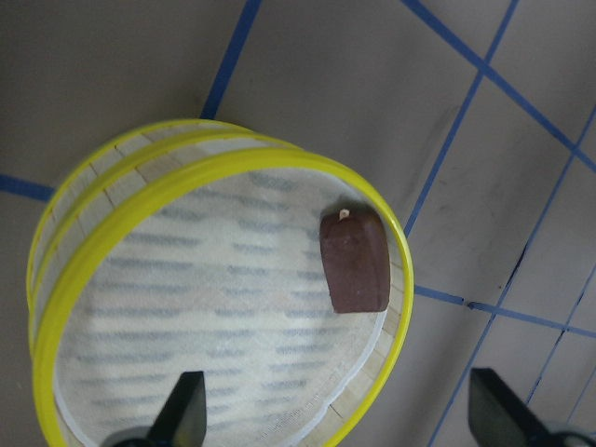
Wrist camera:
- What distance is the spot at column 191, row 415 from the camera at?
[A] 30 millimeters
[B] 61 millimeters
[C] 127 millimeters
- C
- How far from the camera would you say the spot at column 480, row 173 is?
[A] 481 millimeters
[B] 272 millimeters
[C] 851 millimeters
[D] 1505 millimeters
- A
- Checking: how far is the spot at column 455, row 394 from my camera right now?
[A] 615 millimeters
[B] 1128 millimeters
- A
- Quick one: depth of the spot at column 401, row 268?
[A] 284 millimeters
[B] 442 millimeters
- A
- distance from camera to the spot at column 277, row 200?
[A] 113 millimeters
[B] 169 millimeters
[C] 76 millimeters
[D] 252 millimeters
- D
